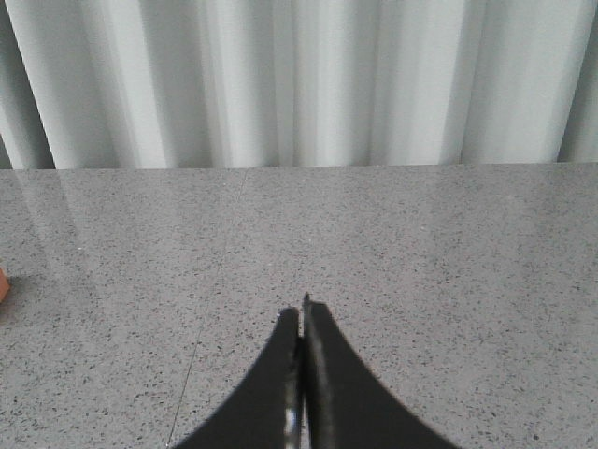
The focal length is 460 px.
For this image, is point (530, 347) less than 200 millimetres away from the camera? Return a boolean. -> false
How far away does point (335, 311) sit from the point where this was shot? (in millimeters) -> Maybe 402 millimetres.
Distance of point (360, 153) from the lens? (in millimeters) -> 677 millimetres or so.
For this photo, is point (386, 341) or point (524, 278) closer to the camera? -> Point (386, 341) is closest.
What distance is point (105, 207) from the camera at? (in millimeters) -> About 571 millimetres from the camera.
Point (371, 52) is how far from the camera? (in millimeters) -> It's about 607 millimetres away.
